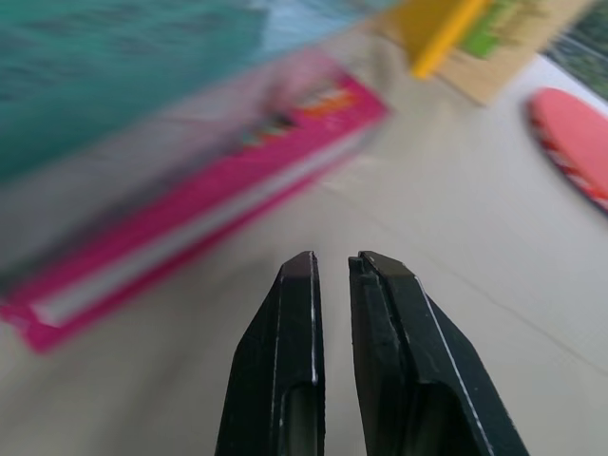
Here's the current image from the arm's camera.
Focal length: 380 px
Query: please estimate depth for the bright pink book at (x=181, y=228)
Result: 11.2 cm
Query: pixel (x=73, y=359) vs pixel (x=260, y=259), which is further away
Result: pixel (x=260, y=259)
Query: Give me the depth of pixel (x=543, y=342).
Result: 17.2 cm
Query: Could you figure out which of pixel (x=494, y=33) and pixel (x=149, y=295) is farther away?
Result: pixel (x=494, y=33)
Query: What is the depth value of pixel (x=104, y=400)?
Result: 9.2 cm
